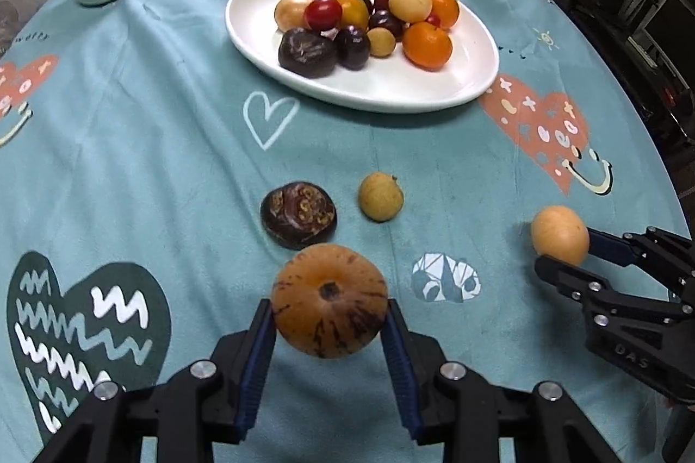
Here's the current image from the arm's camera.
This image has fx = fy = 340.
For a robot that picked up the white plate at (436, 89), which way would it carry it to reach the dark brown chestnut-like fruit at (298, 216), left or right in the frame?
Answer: Left.
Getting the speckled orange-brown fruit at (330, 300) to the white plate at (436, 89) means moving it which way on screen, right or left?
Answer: Right.
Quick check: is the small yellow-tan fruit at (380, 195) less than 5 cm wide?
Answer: Yes.
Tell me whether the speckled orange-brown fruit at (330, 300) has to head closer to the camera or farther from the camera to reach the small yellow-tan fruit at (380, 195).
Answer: Farther.
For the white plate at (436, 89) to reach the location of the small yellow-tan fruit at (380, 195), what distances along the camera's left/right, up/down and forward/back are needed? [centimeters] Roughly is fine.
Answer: Left by 6 cm, down by 10 cm, back by 6 cm.
